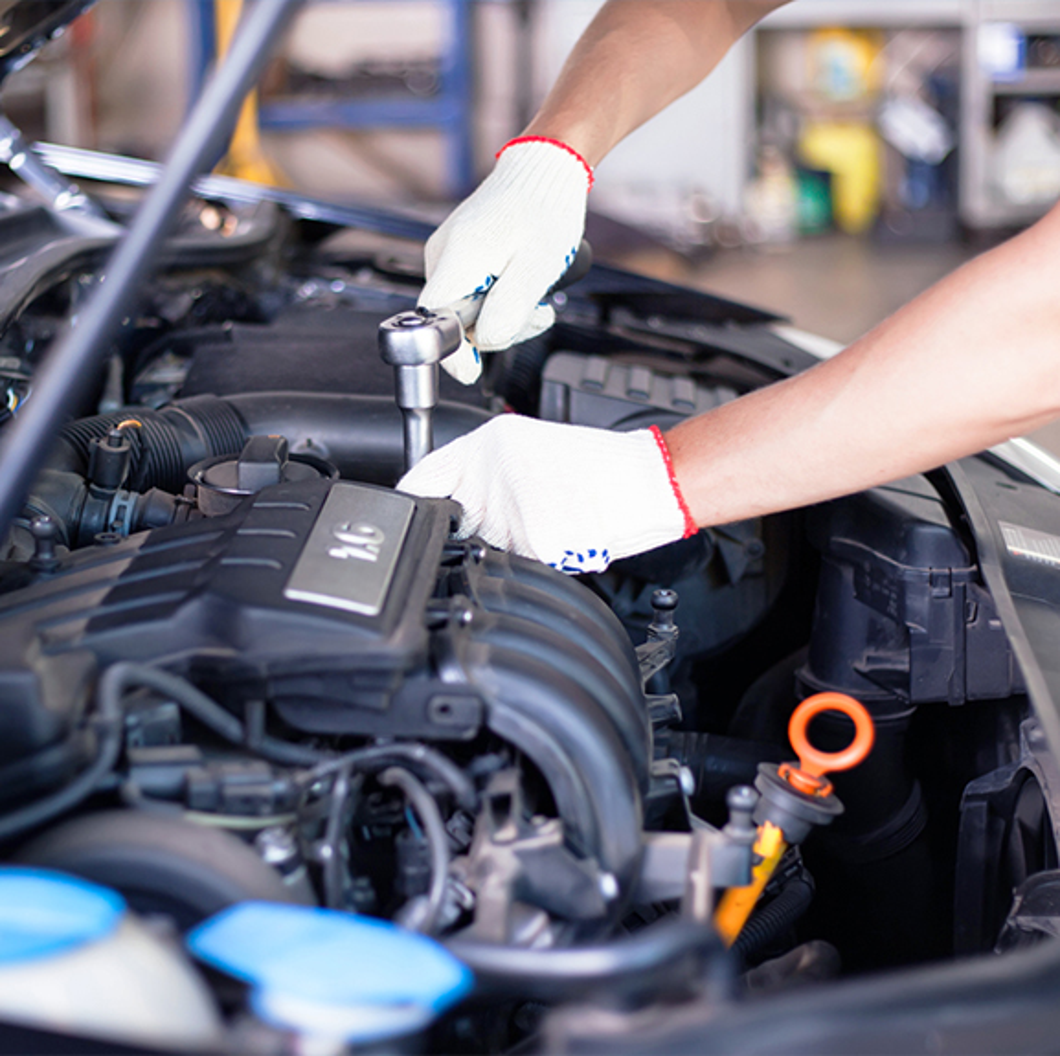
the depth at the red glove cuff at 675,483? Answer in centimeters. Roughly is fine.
114
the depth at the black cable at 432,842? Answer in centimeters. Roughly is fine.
90
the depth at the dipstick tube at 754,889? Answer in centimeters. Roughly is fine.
103
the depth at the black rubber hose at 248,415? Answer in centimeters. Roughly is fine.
129
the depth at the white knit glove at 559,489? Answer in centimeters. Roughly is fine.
114
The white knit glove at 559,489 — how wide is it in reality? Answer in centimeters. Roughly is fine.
9
